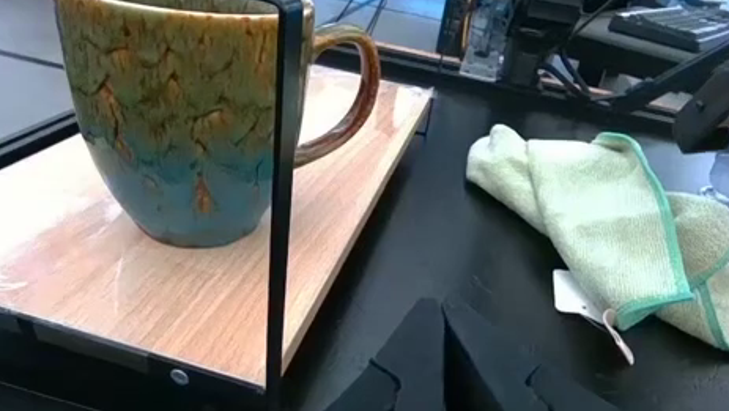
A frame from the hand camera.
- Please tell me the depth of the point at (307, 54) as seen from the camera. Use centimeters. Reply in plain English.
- Along the camera's viewing axis, the point at (307, 54) is 21.8 cm out.
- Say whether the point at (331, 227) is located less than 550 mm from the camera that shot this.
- yes
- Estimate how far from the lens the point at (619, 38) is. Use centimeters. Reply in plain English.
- In camera coordinates, the point at (619, 38) has a depth of 91.6 cm.
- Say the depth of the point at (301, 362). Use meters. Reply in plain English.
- The z-distance from the camera to the point at (301, 362) is 0.257 m.
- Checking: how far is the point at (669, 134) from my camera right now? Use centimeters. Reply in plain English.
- Along the camera's viewing axis, the point at (669, 134) is 65.6 cm out.
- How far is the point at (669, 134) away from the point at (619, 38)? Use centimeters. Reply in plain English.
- The estimated distance from the point at (619, 38) to the point at (669, 134) is 34.0 cm.
